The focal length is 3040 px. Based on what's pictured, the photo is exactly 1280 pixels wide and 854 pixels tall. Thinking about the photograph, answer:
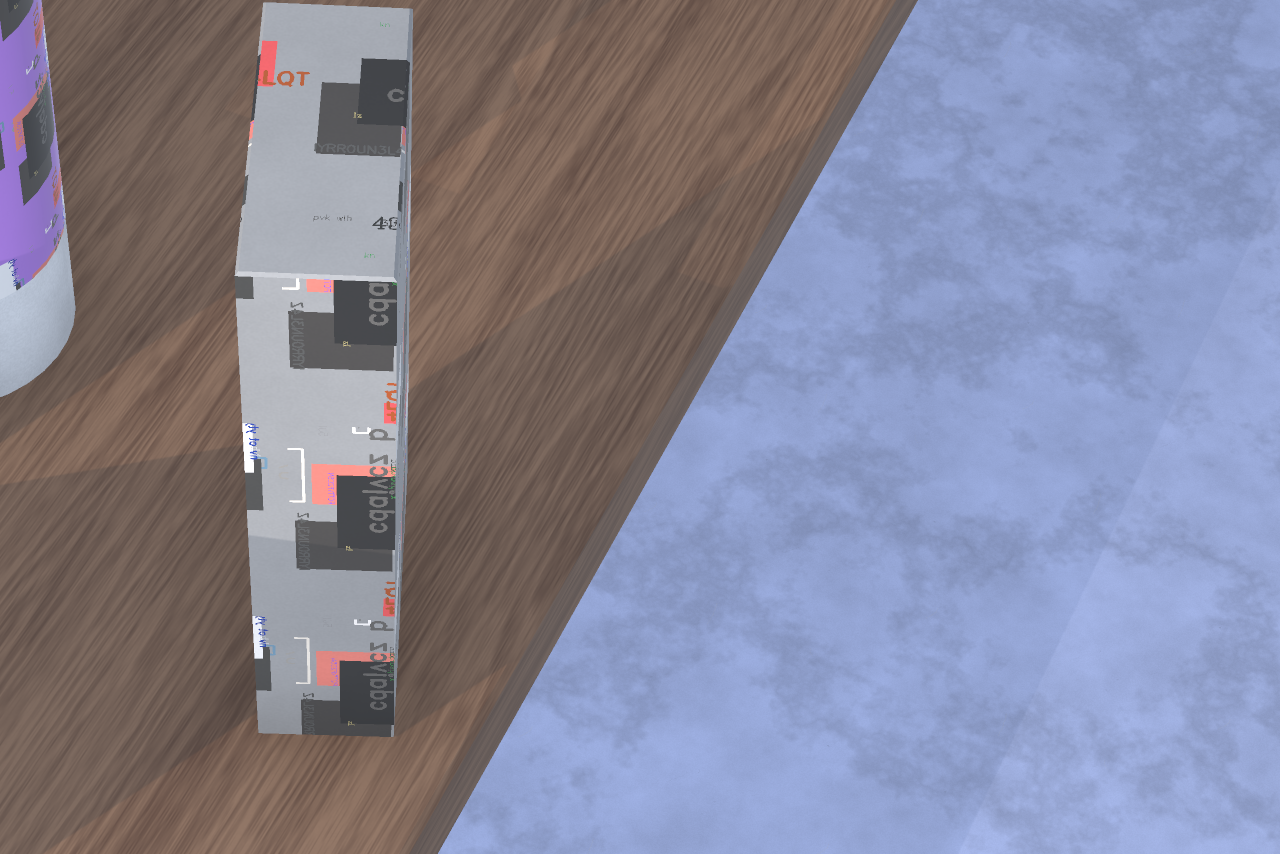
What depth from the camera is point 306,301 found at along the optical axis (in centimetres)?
68.8

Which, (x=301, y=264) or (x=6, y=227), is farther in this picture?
(x=6, y=227)

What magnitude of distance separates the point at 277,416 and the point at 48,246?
0.178m

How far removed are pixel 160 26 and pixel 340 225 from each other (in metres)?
0.327

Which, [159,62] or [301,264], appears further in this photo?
[159,62]

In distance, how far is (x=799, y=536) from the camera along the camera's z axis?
206.7 cm

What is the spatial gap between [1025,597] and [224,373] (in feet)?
3.984

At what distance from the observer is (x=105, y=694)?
825 mm

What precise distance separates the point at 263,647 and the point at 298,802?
0.046 m

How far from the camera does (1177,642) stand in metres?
2.030

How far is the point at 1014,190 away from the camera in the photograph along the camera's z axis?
2.295 metres

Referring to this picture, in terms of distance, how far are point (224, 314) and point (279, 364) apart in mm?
217

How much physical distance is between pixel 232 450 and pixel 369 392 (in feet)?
0.590

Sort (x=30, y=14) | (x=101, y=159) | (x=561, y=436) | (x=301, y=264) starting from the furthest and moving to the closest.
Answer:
(x=101, y=159), (x=561, y=436), (x=30, y=14), (x=301, y=264)

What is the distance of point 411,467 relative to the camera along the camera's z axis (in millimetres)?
883

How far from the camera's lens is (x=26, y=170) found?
837mm

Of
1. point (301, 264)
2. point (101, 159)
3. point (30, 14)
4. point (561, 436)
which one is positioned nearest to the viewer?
point (301, 264)

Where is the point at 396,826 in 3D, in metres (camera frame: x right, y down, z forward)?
(-0.064, 0.106, 0.804)

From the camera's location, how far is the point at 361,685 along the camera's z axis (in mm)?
803

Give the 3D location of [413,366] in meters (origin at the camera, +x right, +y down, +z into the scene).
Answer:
(-0.068, -0.018, 0.908)

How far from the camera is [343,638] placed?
786mm

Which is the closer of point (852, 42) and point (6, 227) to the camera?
point (6, 227)

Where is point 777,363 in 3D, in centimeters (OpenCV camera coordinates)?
(9.8, -4.5, 216.7)
